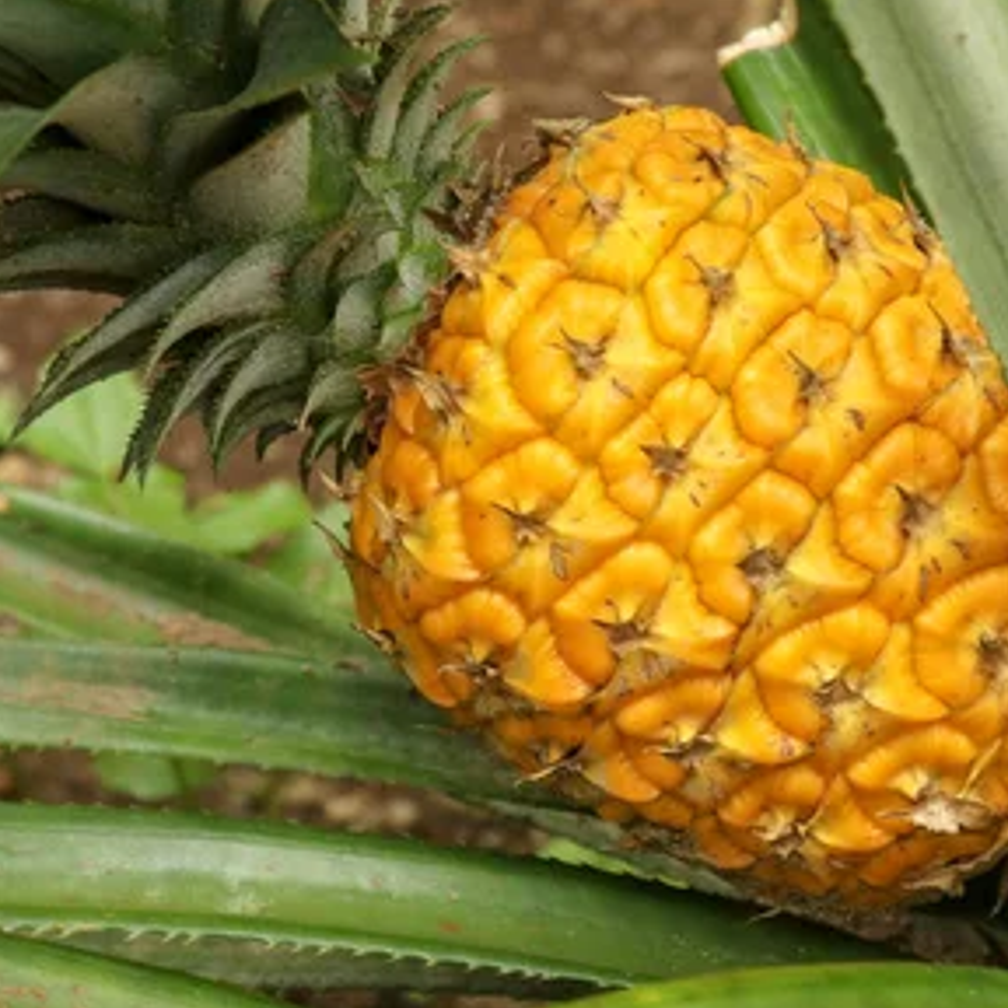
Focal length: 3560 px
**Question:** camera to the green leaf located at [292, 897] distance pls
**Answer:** About 694 millimetres.

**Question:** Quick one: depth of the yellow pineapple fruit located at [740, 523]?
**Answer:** About 630 millimetres.

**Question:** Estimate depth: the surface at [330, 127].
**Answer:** About 650 millimetres.

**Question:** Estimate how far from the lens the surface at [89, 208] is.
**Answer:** About 660 millimetres.

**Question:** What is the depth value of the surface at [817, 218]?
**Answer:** About 646 millimetres.

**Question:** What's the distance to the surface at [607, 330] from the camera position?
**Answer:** About 632 millimetres.

